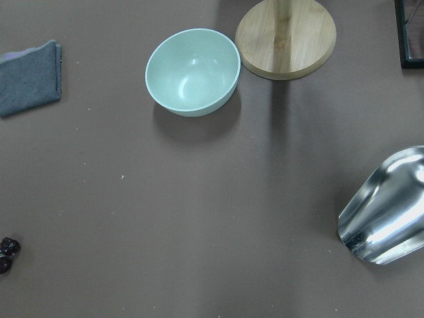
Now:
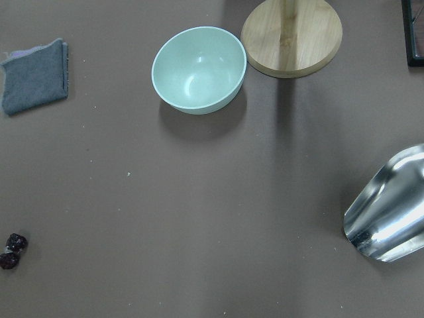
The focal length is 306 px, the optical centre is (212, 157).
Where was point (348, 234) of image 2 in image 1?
[342, 237]
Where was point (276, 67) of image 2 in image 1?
[270, 69]
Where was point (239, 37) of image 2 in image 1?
[233, 39]
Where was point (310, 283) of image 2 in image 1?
[305, 286]
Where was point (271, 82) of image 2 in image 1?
[266, 84]
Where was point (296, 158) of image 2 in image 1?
[290, 160]
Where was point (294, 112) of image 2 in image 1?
[288, 114]
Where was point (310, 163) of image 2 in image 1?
[304, 165]
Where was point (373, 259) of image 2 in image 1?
[368, 261]
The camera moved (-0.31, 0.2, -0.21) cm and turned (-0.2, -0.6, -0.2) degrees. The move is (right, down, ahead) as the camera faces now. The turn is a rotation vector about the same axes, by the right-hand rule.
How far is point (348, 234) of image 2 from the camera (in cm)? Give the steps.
Same point in image 1: (342, 237)
Lens distortion: small
Without the rotation = (342, 237) rotated by (0.2, 0.6, 0.2) degrees = (345, 237)
Shift in x = 345 - 348 = -3 px, too small to triangulate
Estimated depth ≈ 35.7 cm
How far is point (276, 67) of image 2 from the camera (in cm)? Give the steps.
Same point in image 1: (270, 69)
Lens distortion: small
Without the rotation = (270, 69) rotated by (0.2, 0.6, 0.2) degrees = (274, 68)
Shift in x = 274 - 276 = -2 px, too small to triangulate
Estimated depth ≈ 44.6 cm
